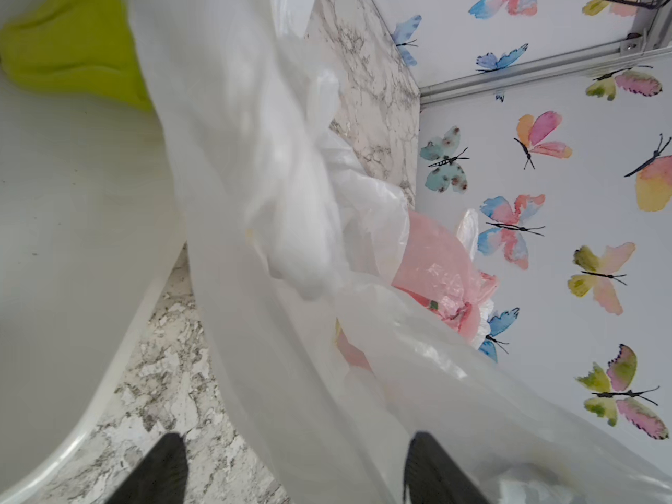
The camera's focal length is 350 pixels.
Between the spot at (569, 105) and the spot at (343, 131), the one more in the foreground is the spot at (343, 131).
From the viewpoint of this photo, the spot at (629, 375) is 0.68m away.
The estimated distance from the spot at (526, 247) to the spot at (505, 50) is 0.37m.
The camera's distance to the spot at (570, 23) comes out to 0.68m.
